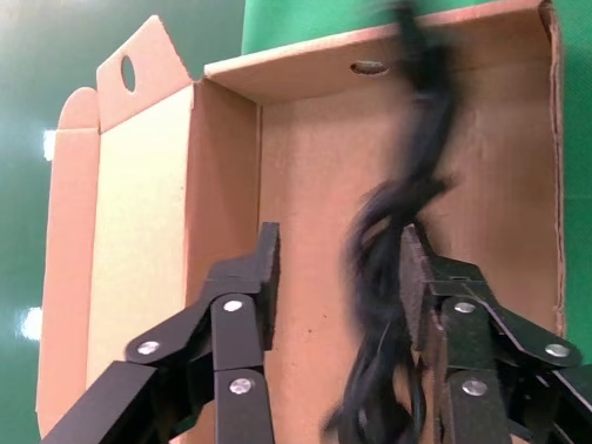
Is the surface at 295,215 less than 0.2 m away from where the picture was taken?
no
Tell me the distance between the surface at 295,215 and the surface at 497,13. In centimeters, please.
15.2 cm
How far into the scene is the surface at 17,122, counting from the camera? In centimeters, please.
50.6 cm
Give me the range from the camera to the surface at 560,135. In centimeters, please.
20.2 cm
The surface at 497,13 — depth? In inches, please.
7.9 in
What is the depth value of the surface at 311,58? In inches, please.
10.1 in
